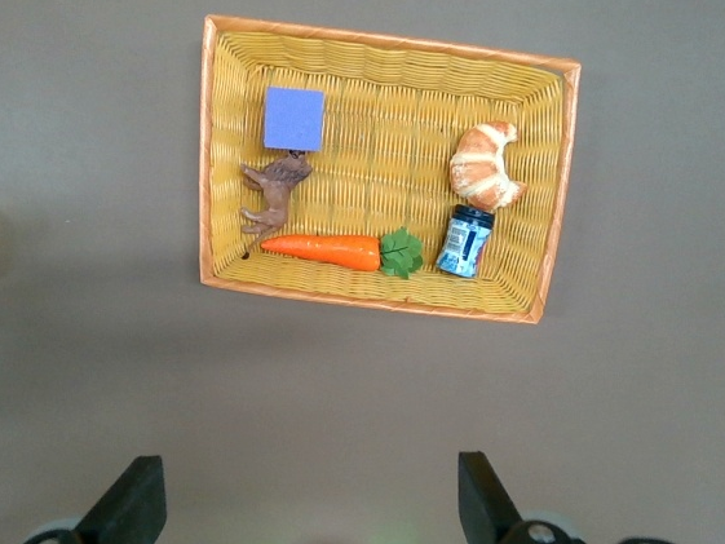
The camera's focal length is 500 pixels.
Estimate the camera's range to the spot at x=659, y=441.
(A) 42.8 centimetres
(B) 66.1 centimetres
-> B
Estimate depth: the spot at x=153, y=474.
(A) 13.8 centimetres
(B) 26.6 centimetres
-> A
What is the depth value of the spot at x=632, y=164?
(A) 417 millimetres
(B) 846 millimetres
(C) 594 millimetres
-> C
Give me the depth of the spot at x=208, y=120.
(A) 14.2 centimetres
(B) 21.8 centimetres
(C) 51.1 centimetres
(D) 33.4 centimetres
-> C
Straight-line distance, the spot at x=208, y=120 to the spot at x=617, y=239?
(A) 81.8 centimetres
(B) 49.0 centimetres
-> B
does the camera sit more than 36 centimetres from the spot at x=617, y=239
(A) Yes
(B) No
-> A
